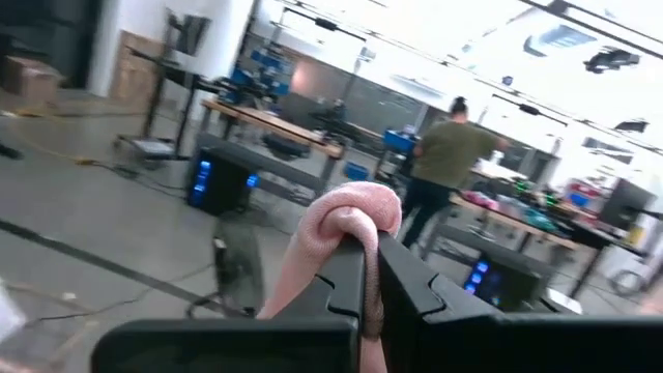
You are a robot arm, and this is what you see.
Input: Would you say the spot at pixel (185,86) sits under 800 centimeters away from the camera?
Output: Yes
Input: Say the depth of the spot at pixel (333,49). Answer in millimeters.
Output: Depth: 4234 millimeters.
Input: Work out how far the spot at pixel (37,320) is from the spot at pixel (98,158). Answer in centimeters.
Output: The distance is about 202.1 centimeters.
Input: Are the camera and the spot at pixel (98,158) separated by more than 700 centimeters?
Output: No
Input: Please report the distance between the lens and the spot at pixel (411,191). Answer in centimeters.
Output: Close to 317.3 centimeters.
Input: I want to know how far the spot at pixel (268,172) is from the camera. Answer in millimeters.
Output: 2928 millimeters from the camera.
